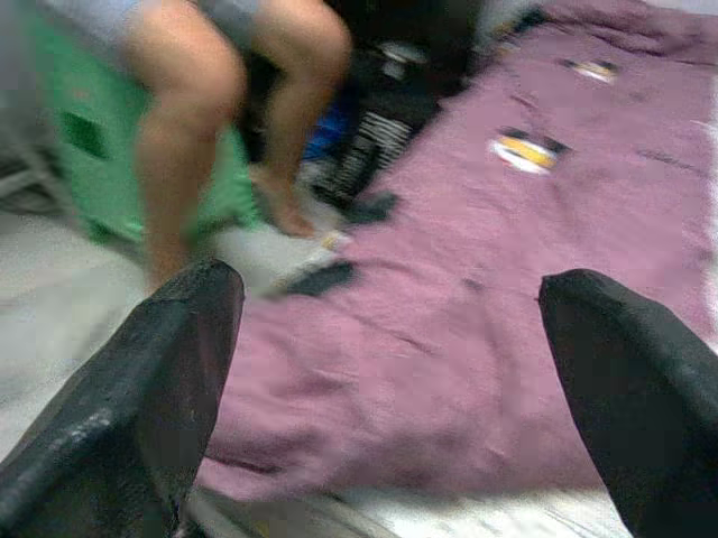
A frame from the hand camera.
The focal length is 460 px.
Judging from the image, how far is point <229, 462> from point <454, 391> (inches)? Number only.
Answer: 6.2
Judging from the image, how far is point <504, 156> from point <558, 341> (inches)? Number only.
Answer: 26.0
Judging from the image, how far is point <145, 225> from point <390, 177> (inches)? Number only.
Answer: 19.2
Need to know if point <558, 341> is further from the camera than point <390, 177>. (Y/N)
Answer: N
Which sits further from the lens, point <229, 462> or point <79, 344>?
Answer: point <79, 344>
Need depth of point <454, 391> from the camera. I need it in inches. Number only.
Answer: 11.9
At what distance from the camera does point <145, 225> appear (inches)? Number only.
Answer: 33.4
